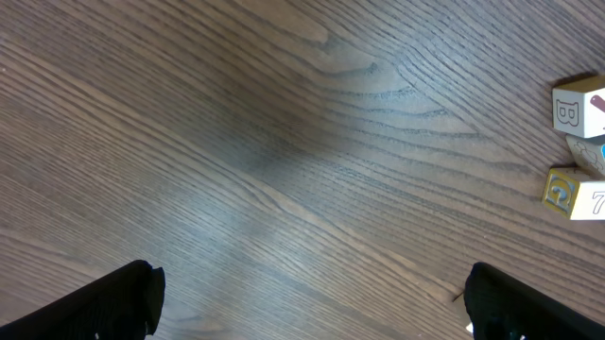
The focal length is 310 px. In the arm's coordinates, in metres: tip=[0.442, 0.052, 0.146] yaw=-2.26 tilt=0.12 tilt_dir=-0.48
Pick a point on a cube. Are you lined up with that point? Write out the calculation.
Cube: at (579, 97)
Spot straight below the gripper: (307, 148)
Offset right in the image ≈ 0.171 m
Offset up in the image ≈ 0.045 m
Image right, in the arm's axes = (cos(yaw), sin(yaw)) = (cos(-2.26), sin(-2.26)) = (-0.636, -0.772)
Image up, in the arm's axes = (-sin(yaw), cos(yaw)) = (0.772, -0.636)
Move = offset right × image right + offset up × image up = 0.171 × (-0.636, -0.772) + 0.045 × (0.772, -0.636) = (-0.074, -0.161) m
Goal = tip + move = (0.442, 0.052) + (-0.074, -0.161) = (0.368, -0.109) m
Distance to move = √((-0.074)² + (-0.161)²) = 0.177 m
Lined up (within 0.02 m)? 0.177 ≥ 0.02, so no
